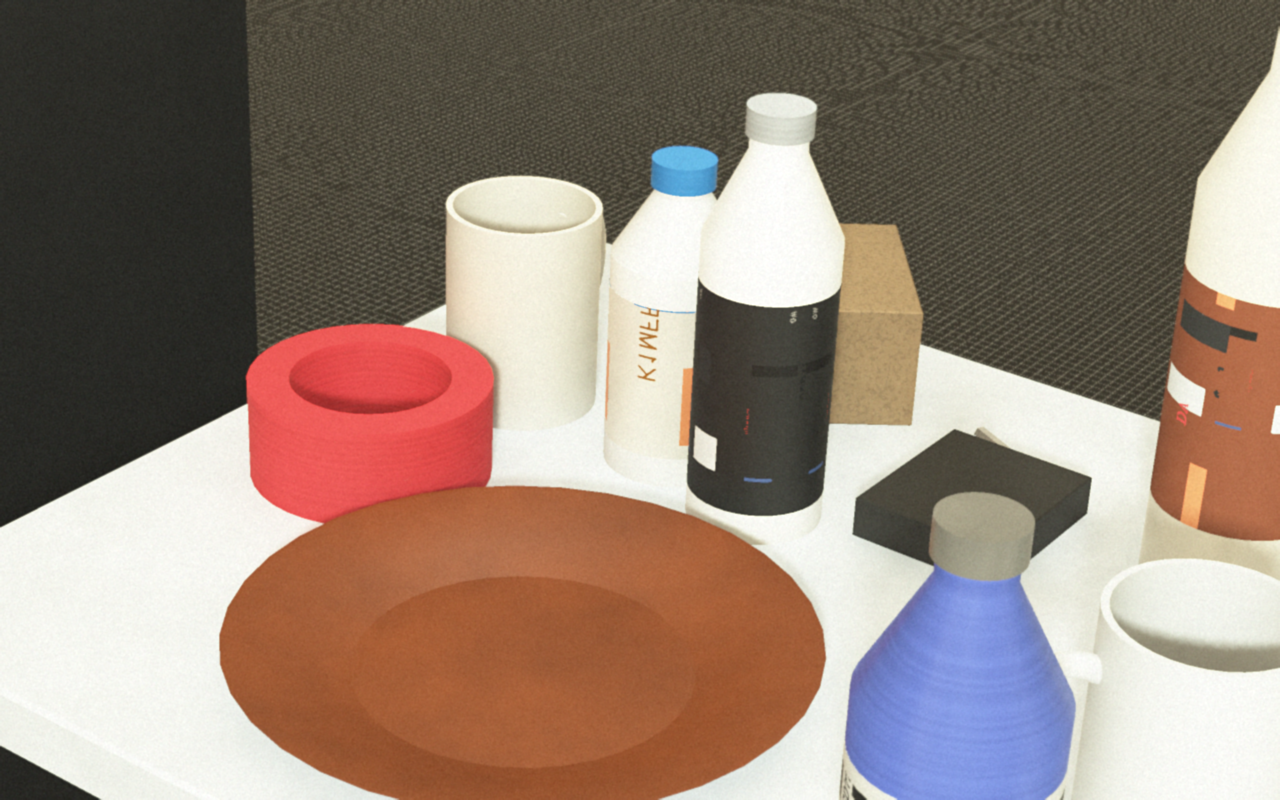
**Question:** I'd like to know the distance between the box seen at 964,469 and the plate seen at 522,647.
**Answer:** roughly 244 millimeters

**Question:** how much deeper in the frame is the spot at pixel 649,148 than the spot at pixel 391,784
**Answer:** roughly 2433 millimeters

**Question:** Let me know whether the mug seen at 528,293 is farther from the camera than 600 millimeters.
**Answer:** yep

